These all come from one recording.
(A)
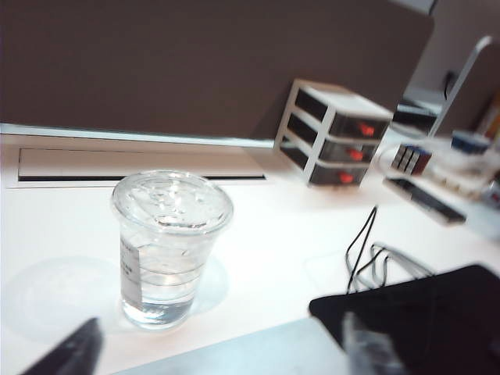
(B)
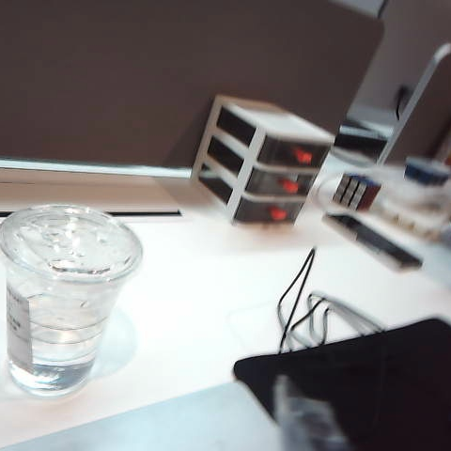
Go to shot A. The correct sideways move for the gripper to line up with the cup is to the left.
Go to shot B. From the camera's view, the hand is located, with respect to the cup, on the right.
